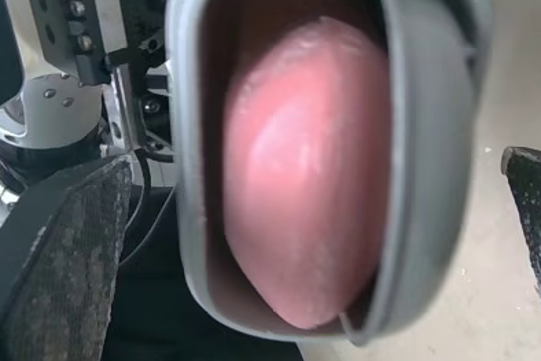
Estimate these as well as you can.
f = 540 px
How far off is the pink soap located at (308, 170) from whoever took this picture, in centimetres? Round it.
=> 6 cm.
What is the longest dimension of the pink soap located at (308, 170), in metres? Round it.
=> It measures roughly 0.04 m.
